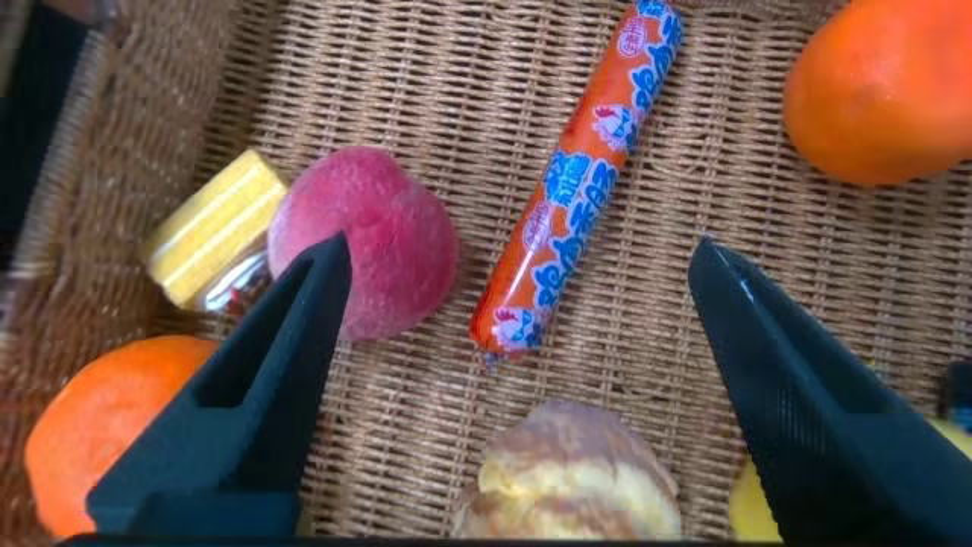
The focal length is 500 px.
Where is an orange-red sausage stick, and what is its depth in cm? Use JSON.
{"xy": [568, 199], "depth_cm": 19.9}
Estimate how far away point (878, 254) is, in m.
0.220
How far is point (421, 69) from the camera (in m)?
0.235
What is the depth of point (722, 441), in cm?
21.1
